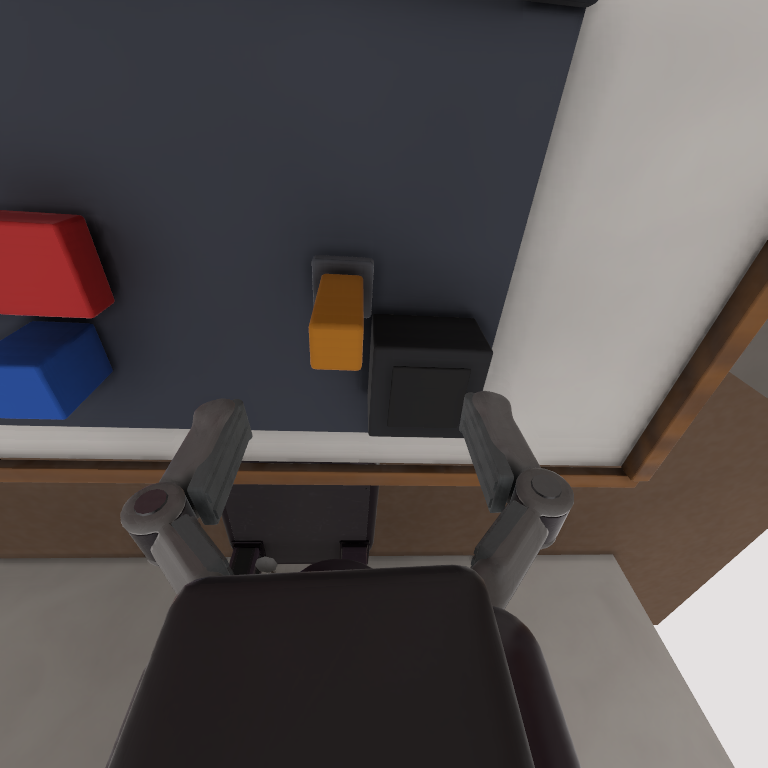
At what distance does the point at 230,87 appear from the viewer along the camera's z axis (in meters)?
0.165

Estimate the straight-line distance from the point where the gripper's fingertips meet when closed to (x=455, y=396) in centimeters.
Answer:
10.9

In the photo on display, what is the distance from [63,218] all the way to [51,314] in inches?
1.91

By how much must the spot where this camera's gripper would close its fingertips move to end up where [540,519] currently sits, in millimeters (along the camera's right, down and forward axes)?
(44, 21, -36)

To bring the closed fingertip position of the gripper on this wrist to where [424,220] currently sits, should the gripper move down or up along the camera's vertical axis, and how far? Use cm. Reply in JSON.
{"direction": "up", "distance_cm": 9.8}

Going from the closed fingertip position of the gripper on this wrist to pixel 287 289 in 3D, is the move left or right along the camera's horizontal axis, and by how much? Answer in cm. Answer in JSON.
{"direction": "left", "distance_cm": 4.8}

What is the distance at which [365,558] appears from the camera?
1202mm

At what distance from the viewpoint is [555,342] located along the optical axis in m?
0.300

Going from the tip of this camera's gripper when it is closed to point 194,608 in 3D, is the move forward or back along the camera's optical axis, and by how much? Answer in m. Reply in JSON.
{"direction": "back", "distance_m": 0.085}

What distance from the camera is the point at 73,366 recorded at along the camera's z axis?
0.211 meters

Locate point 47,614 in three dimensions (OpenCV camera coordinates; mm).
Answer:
(-1358, 930, 1500)

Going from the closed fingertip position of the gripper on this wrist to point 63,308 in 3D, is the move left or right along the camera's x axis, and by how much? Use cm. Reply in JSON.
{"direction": "left", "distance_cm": 15.2}

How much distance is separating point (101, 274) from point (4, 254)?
36 millimetres

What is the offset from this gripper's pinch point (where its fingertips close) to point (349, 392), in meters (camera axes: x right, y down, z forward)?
(-0.016, -0.004, 0.148)

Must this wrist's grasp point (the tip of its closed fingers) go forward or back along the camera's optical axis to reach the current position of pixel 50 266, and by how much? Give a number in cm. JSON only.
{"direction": "forward", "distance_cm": 5.5}

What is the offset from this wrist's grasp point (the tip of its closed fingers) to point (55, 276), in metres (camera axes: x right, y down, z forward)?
(-0.148, -0.061, 0.058)

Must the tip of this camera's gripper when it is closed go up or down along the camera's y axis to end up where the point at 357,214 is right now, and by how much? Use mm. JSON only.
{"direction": "up", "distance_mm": 100}

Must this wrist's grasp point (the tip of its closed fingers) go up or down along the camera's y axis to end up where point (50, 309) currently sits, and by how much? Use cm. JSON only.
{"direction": "up", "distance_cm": 4.7}

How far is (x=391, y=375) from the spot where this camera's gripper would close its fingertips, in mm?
91

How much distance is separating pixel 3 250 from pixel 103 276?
3.7 cm
